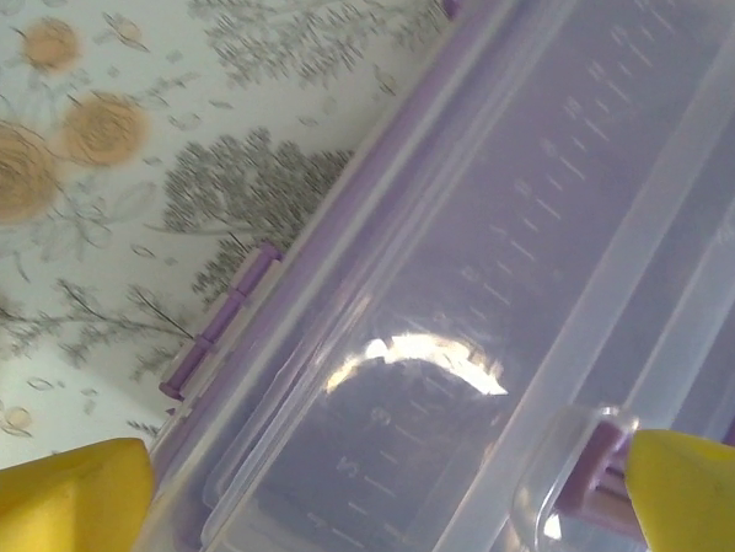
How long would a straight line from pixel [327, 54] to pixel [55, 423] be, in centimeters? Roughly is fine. 19 cm
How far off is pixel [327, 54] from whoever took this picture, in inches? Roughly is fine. 8 in
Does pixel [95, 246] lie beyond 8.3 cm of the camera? yes
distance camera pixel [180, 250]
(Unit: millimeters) 198 mm
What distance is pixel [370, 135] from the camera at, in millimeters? 217 mm
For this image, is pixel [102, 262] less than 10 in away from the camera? yes
